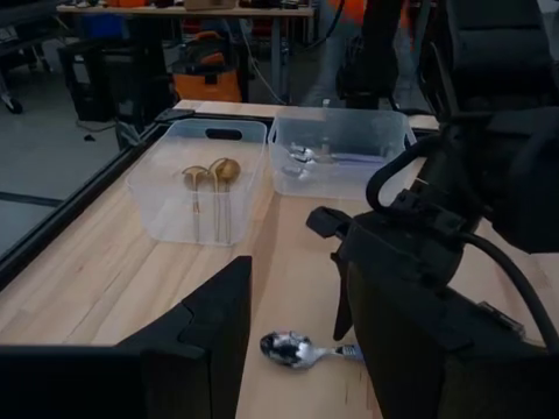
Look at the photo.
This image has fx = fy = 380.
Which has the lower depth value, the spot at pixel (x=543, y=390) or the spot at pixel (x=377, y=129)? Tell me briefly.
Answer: I'd say the spot at pixel (x=543, y=390).
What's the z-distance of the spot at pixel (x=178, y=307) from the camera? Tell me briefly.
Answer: I'd say 2.8 inches.
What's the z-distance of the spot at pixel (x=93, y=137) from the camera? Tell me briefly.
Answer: That's 104.6 inches.
